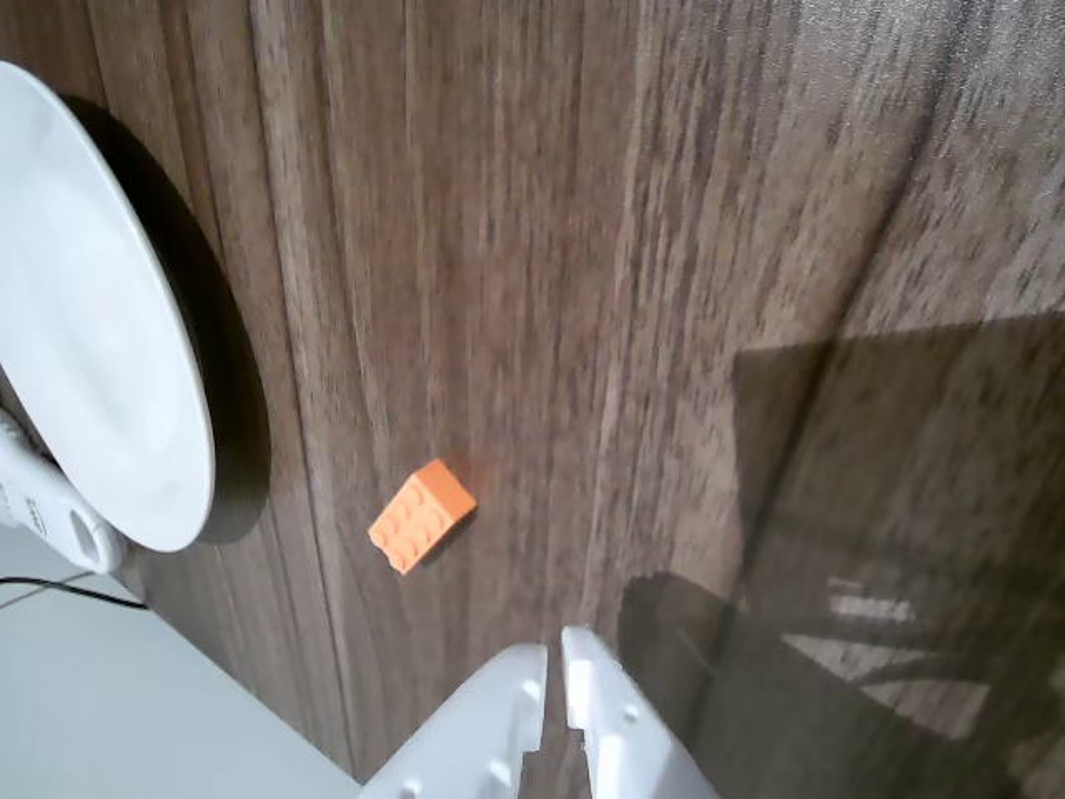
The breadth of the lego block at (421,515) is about 18 mm.
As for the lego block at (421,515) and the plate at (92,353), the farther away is the plate.
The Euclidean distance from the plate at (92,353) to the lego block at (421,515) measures 201 mm.
